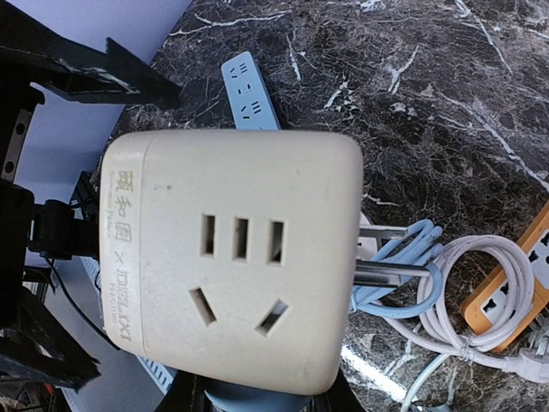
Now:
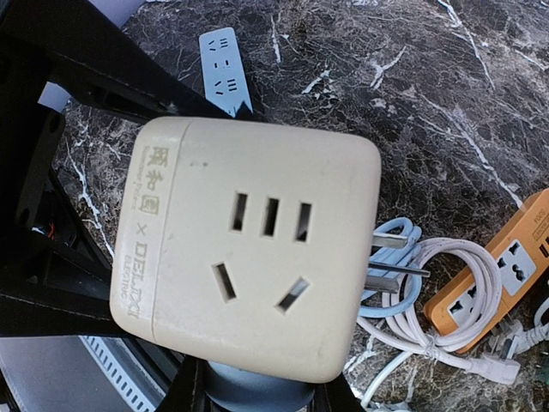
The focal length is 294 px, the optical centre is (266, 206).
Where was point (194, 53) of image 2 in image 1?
[220, 81]
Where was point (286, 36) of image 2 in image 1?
[302, 53]
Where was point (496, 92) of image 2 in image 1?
[514, 77]
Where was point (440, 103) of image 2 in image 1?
[459, 98]
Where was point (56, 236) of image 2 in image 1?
hidden
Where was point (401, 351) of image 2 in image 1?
[439, 353]
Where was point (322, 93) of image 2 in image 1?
[343, 106]
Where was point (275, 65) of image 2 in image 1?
[296, 83]
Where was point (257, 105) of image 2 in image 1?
[284, 124]
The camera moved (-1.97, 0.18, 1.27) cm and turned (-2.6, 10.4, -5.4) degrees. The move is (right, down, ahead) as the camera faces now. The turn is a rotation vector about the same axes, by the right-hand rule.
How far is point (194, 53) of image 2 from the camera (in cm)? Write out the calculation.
Match in image 1: (220, 81)
Lens distortion: too large to triangulate
Estimated depth: about 35.5 cm
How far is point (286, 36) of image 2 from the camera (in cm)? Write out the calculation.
Match in image 1: (302, 53)
Lens distortion: too large to triangulate
Estimated depth: about 31.3 cm
